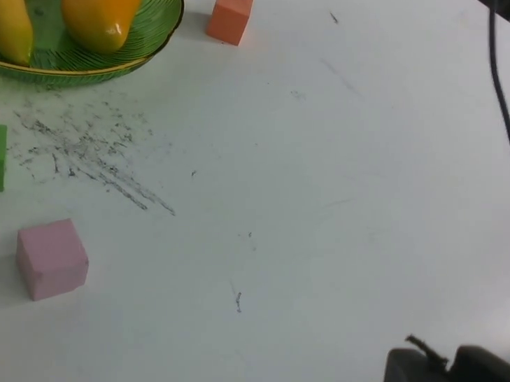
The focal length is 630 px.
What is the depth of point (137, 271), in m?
0.454
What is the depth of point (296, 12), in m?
0.738
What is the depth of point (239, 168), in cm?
55.3
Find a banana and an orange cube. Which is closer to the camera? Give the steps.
Banana: pixel (4, 10), depth ≈ 50.8 cm
Orange cube: pixel (231, 13), depth ≈ 61.5 cm
Compare the depths: 50.8 < 61.5
Answer: banana
